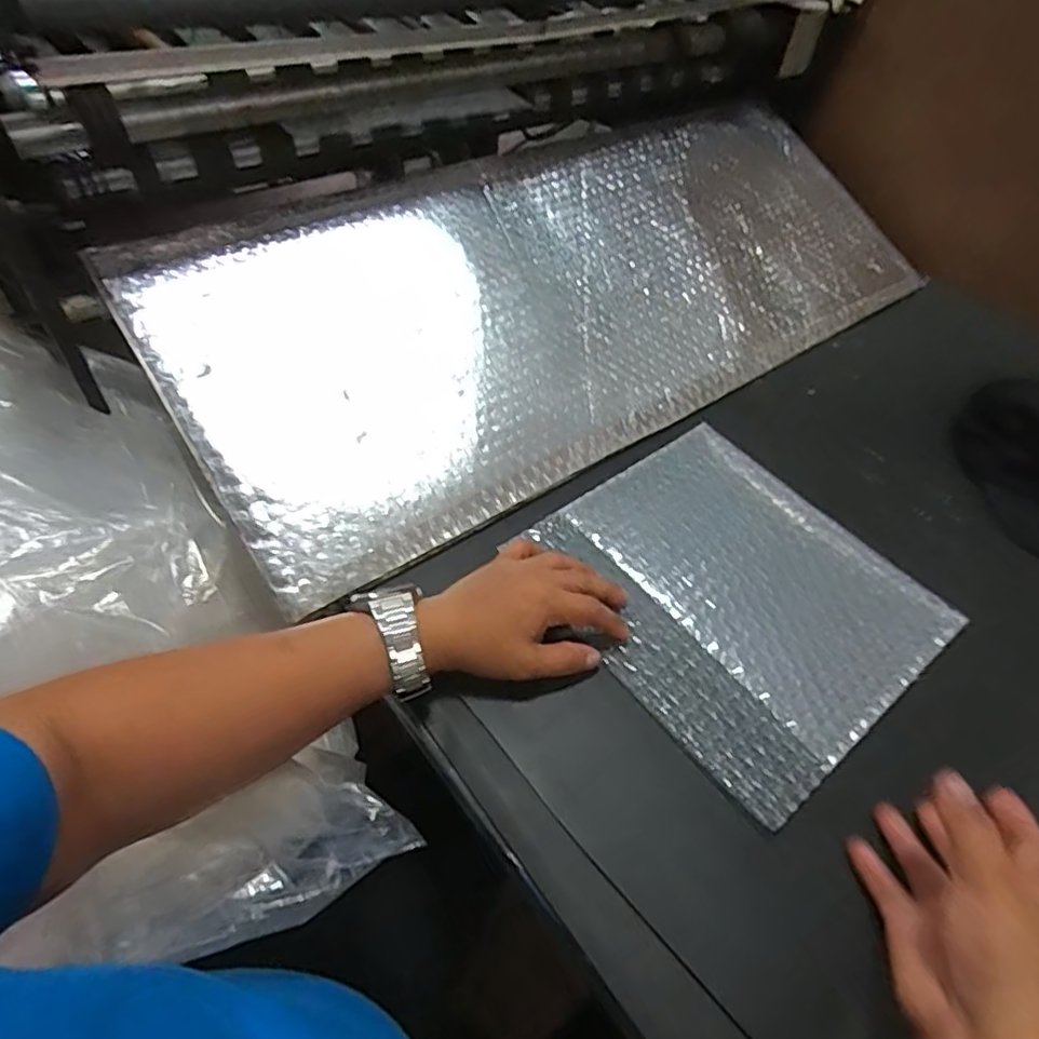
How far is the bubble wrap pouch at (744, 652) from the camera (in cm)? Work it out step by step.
Opposite edges: (594, 487), (866, 736)
Physical size: about 26.9 cm
Size in pixels = sqrt((866 - 594)^2 + (736 - 487)^2) = 369 px
Focal length: about 660 px
Depth = focal length * physical size / size in pixels = 660 * 26.9 / 369 = 48.1 cm
